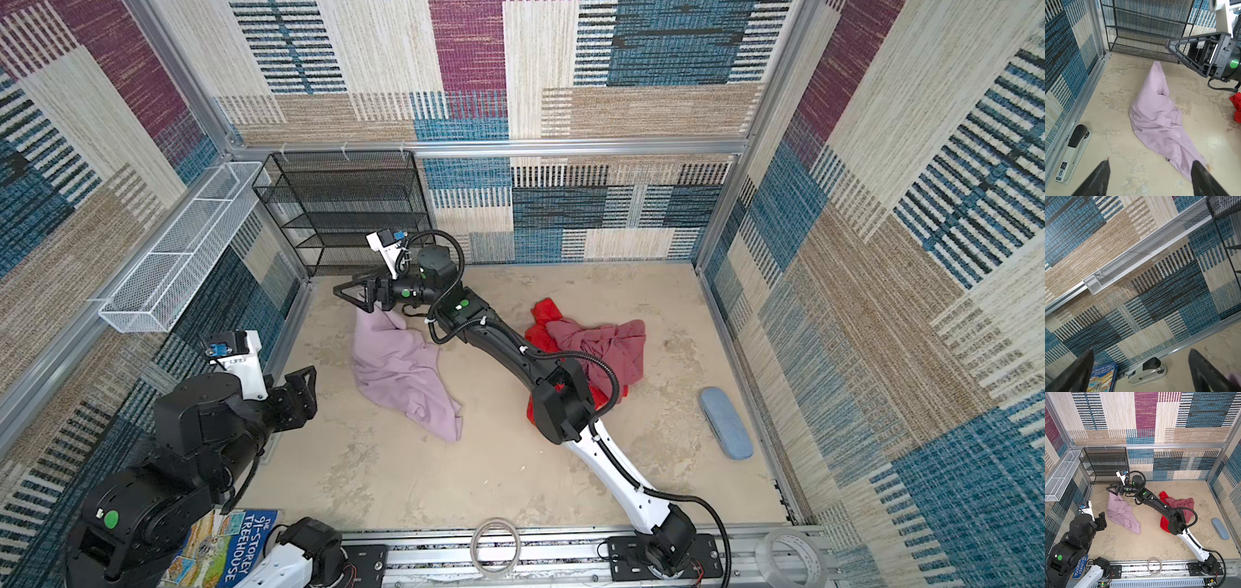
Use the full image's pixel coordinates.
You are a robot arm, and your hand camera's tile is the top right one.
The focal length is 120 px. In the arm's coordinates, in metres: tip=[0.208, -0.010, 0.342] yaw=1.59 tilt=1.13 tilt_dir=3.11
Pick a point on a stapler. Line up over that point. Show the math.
Stapler: at (1073, 152)
Going straight down, the gripper lands at: (1136, 192)
Offset right in the image ≈ -0.183 m
Offset up in the image ≈ 0.084 m
Image right, in the arm's axes = (cos(yaw), sin(yaw)) = (cos(1.59), sin(1.59)) = (-0.019, 1.000)
Image up, in the arm's axes = (-sin(yaw), cos(yaw)) = (-1.000, -0.019)
Move = offset right * image right + offset up * image up = -0.183 * (-0.019, 1.000) + 0.084 * (-1.000, -0.019) = (-0.081, -0.185) m
Target = tip + move = (0.208, -0.010) + (-0.081, -0.185) = (0.127, -0.195) m
Length of the move = sqrt((-0.081)^2 + (-0.185)^2) = 0.202 m
Already lined up (within 0.02 m)? 0.202 >= 0.02, so no
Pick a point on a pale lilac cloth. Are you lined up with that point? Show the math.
Pale lilac cloth: at (1159, 116)
Going straight down, the gripper lands at: (1136, 192)
Offset right in the image ≈ 0.074 m
Offset up in the image ≈ 0.223 m
Image right, in the arm's axes = (cos(yaw), sin(yaw)) = (cos(1.59), sin(1.59)) = (-0.019, 1.000)
Image up, in the arm's axes = (-sin(yaw), cos(yaw)) = (-1.000, -0.019)
Move = offset right * image right + offset up * image up = 0.074 * (-0.019, 1.000) + 0.223 * (-1.000, -0.019) = (-0.224, 0.070) m
Target = tip + move = (0.208, -0.010) + (-0.224, 0.070) = (-0.016, 0.060) m
Length of the move = sqrt((-0.224)^2 + 0.070^2) = 0.235 m
Lined up (within 0.02 m)? 0.235 >= 0.02, so no
